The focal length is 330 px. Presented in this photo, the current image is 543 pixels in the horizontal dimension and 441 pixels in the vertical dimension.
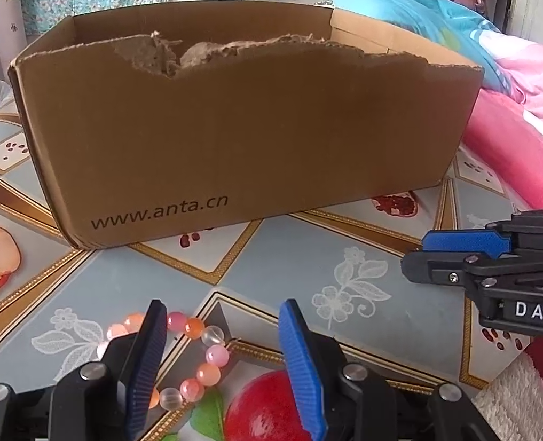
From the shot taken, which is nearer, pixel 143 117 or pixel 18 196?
pixel 143 117

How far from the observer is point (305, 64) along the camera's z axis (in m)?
0.141

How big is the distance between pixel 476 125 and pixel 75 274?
48.2 centimetres

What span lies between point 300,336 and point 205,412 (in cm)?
5.8

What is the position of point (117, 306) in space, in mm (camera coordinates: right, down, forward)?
(-74, 42, 143)

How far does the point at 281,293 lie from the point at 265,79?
0.339 ft

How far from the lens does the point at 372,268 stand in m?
0.185

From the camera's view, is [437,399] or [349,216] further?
[349,216]

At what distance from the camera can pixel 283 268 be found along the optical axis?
177 millimetres

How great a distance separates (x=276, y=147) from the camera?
6.63 inches

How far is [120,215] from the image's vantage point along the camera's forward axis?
0.515ft

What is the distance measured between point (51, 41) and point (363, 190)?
0.757ft

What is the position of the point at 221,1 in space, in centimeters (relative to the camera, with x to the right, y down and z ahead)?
(-4.2, -22.8, 28.4)

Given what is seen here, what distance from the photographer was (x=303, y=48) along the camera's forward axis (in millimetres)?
134

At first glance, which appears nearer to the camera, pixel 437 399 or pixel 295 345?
pixel 437 399

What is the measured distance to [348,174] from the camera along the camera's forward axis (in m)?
0.207

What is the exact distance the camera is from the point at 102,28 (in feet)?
0.816

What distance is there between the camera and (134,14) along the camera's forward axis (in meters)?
0.255

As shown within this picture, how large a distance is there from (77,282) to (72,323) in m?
0.026

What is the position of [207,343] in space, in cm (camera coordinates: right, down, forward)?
(-2.7, 5.3, 13.3)

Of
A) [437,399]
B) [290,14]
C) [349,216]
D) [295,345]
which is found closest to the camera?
[437,399]

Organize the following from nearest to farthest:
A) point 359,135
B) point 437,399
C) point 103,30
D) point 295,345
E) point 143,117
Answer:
point 437,399 → point 295,345 → point 143,117 → point 359,135 → point 103,30

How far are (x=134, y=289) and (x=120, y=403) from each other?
98mm
